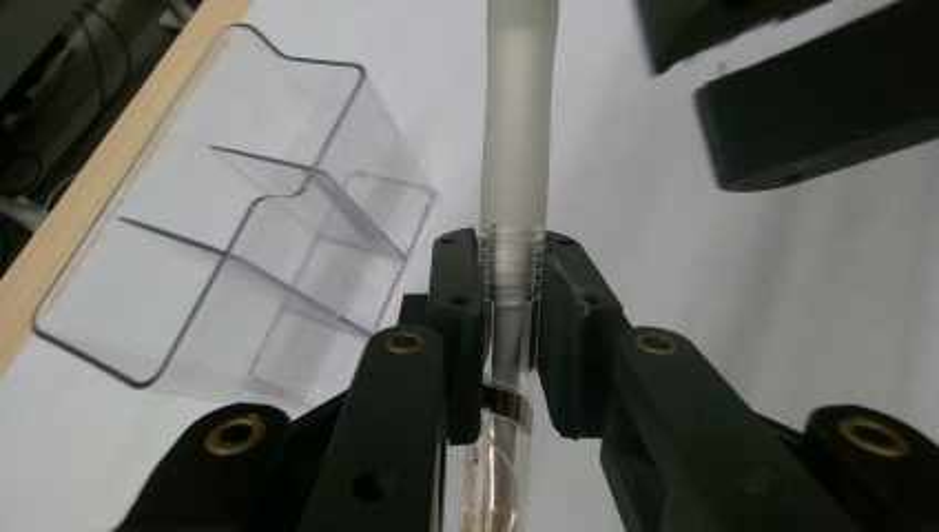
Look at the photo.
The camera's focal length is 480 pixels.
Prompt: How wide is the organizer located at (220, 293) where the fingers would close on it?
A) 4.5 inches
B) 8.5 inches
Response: A

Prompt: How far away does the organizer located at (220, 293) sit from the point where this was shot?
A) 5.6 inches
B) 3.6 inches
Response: A

